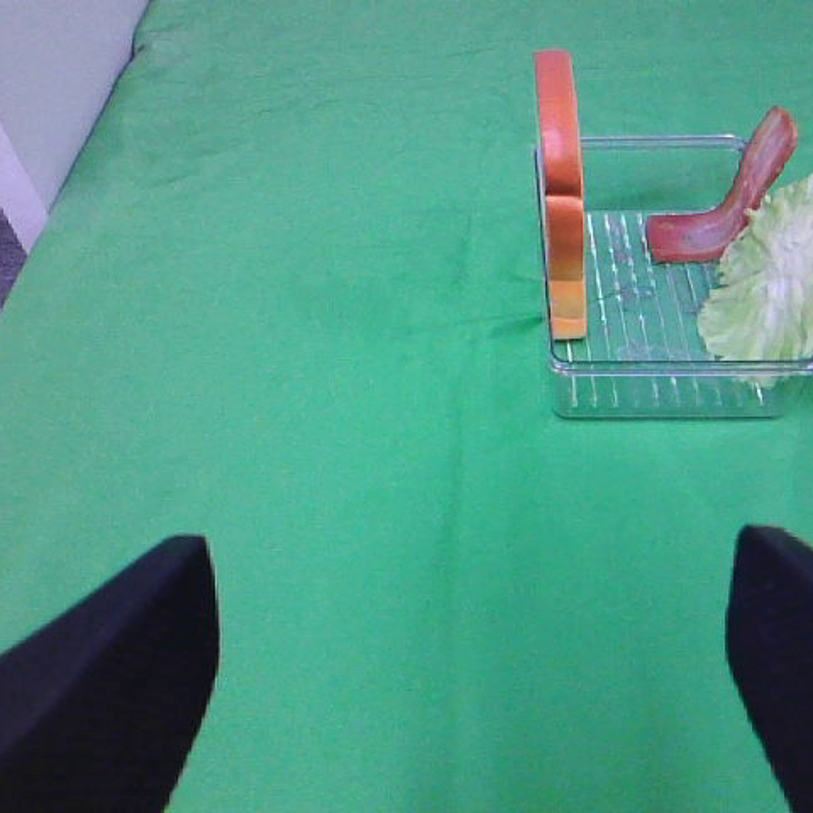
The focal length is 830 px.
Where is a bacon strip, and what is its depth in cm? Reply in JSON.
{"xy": [681, 237], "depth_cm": 53.0}
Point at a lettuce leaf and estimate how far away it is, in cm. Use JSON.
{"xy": [790, 270], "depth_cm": 44.1}
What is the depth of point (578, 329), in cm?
45.8
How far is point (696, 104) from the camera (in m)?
0.638
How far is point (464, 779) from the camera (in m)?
0.329
